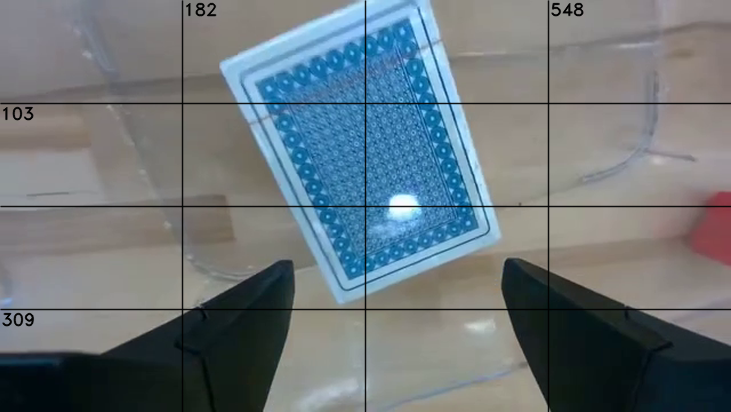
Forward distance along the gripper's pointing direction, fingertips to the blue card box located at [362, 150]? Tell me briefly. Something like 2.3 cm.
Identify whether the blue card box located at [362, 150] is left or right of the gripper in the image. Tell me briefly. Should be left.
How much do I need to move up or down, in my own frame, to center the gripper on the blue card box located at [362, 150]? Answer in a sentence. The blue card box located at [362, 150] is 3.2 cm up.
